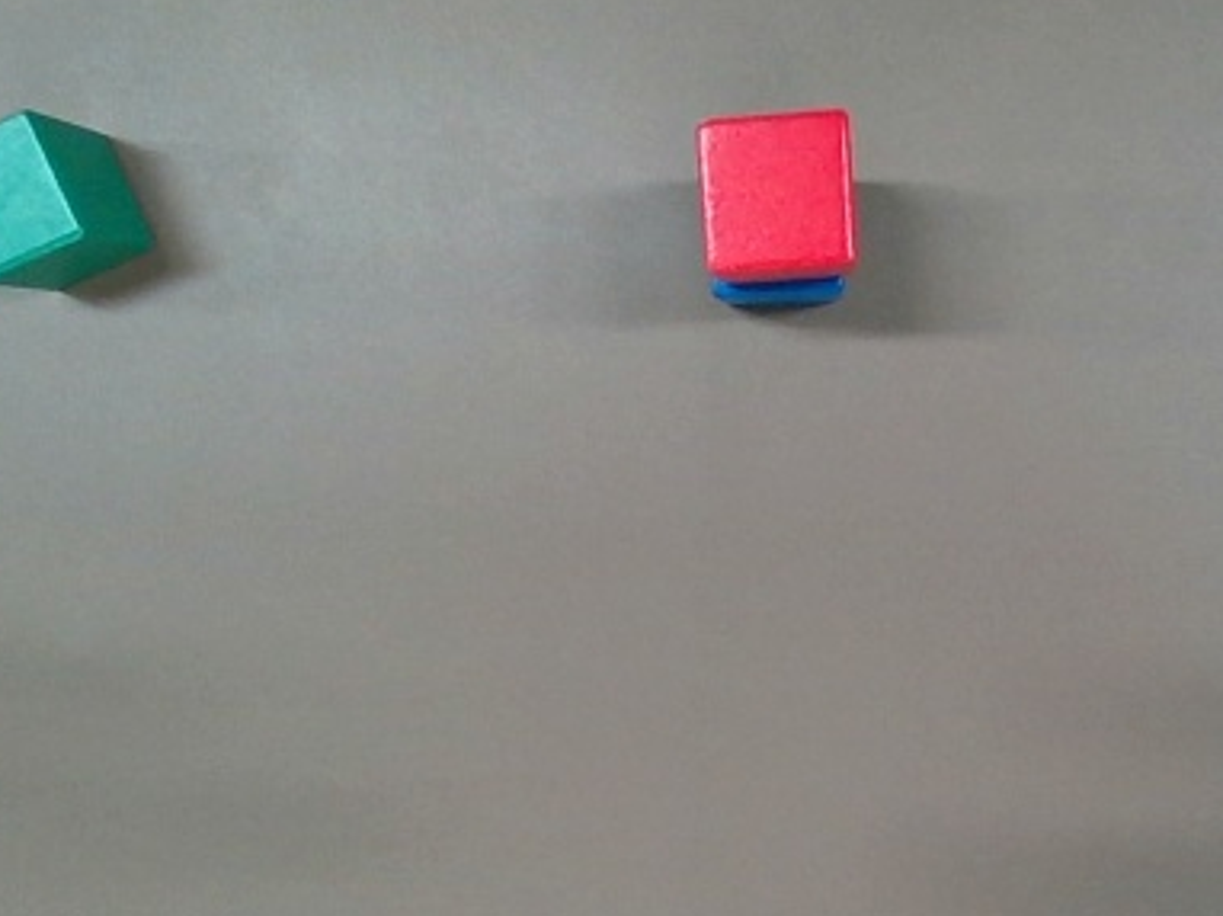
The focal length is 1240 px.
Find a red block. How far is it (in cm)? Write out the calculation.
Position in the image: (776, 171)
Edge pixels: (772, 113), (783, 279)
Apparent size = sqrt((783 - 772)^2 + (279 - 113)^2) = 166 px
Physical size ≈ 5.2 cm
Distance from the camera = focal length * physical size / apparent size = 1240 * 5.2 / 166 = 38.8 cm
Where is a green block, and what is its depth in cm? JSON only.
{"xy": [36, 193], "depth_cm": 45.7}
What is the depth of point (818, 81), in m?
0.484
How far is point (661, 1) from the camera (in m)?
0.481
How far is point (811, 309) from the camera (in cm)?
49.4
